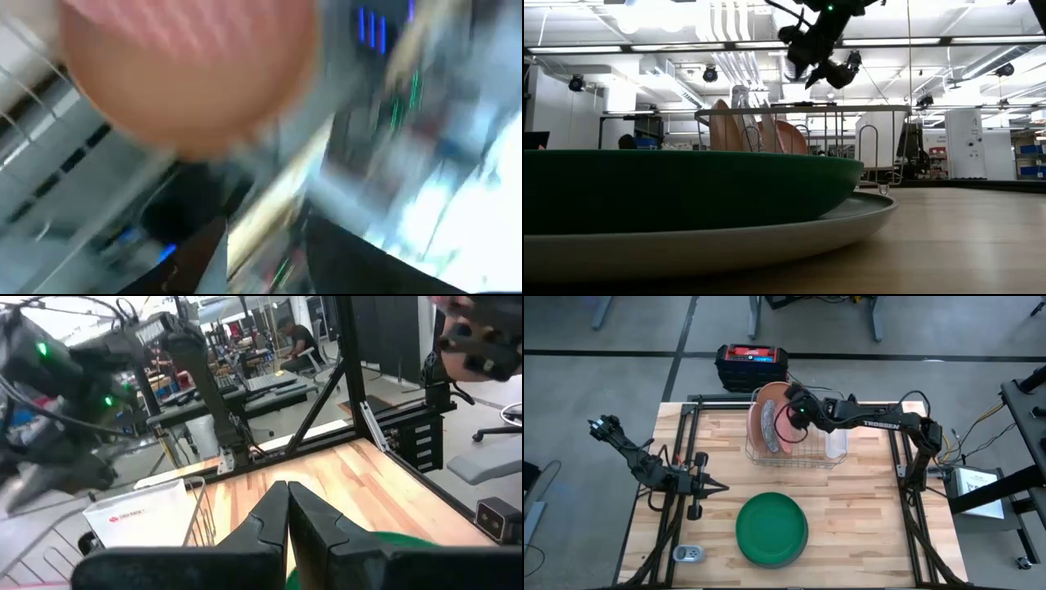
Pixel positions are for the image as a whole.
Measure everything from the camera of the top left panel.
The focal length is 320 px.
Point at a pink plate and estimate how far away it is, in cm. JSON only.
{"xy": [187, 68], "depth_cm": 23.6}
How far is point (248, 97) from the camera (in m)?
0.248
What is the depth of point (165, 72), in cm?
23.2
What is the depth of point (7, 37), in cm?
23.5
